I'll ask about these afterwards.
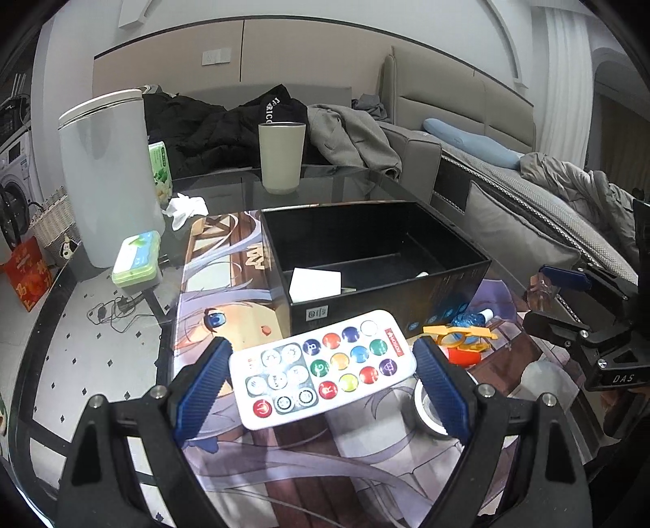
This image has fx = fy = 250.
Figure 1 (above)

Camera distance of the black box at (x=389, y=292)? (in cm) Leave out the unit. 15.1
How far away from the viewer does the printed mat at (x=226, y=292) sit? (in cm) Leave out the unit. 23.4
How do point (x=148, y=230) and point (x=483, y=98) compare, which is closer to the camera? point (x=148, y=230)
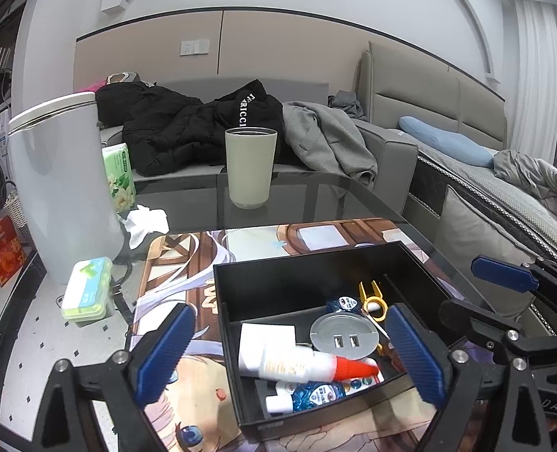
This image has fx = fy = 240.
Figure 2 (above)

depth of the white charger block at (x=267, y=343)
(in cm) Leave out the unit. 16.6
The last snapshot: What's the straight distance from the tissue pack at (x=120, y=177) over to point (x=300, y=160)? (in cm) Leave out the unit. 65.8
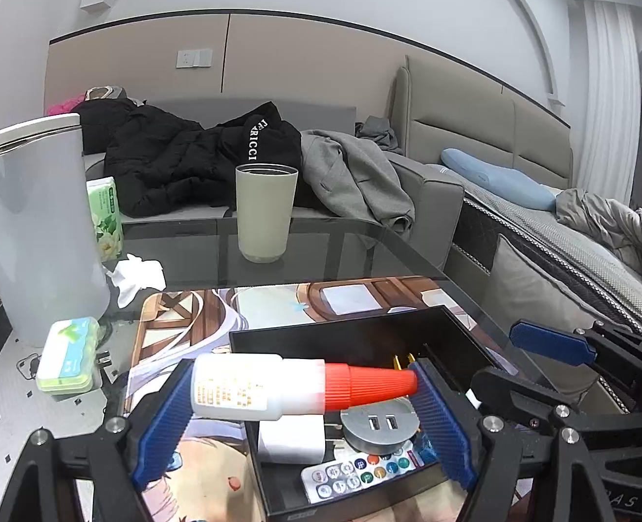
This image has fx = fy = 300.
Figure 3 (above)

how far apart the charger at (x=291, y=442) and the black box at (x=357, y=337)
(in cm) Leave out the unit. 9.1
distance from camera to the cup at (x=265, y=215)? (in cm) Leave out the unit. 38.9
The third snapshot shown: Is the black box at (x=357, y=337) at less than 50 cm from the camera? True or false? true
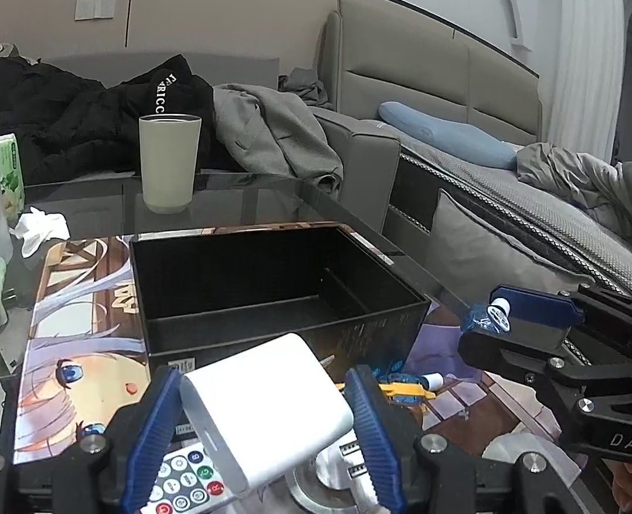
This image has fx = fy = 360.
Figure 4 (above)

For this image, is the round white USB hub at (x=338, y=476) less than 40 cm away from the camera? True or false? true
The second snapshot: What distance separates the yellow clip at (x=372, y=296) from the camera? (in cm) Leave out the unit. 23.6
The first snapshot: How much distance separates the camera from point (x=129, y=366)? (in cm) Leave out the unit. 15.4
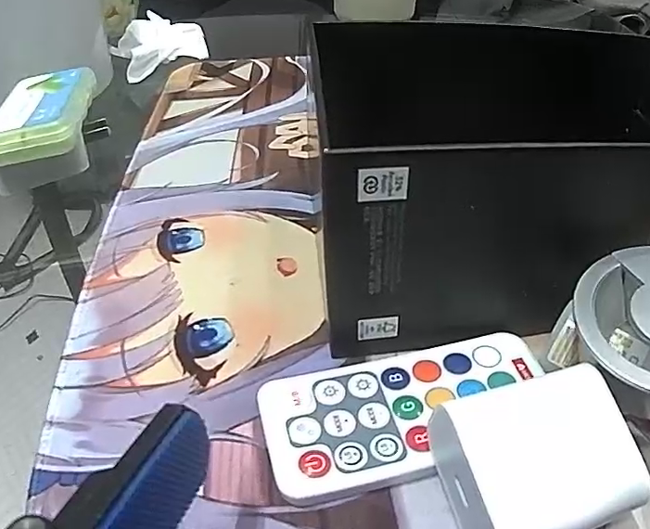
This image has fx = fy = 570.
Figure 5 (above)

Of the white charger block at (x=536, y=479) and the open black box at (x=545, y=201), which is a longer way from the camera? open black box
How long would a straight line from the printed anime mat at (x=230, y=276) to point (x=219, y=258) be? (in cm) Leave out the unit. 1.2
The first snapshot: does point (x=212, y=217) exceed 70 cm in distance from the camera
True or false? false
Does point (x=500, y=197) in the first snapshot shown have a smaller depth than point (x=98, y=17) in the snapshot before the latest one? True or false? true
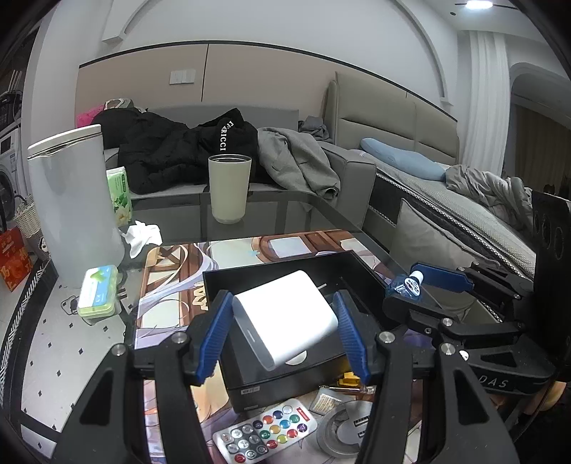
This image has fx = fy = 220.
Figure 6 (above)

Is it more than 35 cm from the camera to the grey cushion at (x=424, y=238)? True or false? true
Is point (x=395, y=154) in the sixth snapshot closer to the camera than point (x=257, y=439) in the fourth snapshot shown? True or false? false
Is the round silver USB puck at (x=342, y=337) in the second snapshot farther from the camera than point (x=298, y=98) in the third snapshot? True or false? false
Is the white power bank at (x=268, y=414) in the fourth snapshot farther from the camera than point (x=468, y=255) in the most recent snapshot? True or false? false
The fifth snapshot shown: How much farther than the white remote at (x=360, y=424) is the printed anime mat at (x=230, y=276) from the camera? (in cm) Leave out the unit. 6.1
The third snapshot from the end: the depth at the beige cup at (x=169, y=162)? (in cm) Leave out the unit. 42.7
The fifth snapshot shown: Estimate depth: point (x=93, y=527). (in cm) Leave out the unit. 7.5
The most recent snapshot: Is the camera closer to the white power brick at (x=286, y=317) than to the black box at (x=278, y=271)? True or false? true
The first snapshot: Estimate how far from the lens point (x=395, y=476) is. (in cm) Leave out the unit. 11.3
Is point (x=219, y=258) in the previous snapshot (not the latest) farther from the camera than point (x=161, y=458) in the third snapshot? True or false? true
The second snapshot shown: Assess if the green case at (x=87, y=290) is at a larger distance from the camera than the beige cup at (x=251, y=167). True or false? false
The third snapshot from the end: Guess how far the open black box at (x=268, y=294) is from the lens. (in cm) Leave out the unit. 31.0
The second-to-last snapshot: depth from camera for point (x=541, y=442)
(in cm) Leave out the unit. 11.8
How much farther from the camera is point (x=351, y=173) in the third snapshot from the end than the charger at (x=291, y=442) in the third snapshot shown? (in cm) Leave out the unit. 87.0
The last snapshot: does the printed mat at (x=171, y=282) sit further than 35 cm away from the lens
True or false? false
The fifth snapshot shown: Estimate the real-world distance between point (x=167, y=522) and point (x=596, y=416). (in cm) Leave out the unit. 9.8
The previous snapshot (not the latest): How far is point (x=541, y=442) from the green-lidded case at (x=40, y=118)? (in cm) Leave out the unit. 25.7
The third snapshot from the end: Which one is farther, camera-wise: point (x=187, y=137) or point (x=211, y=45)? point (x=211, y=45)
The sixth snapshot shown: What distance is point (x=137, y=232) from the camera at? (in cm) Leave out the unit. 32.5
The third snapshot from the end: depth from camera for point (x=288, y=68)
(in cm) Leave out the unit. 148.6
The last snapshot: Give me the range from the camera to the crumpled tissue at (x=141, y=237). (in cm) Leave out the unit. 32.8
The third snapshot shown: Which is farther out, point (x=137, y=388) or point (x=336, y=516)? point (x=137, y=388)
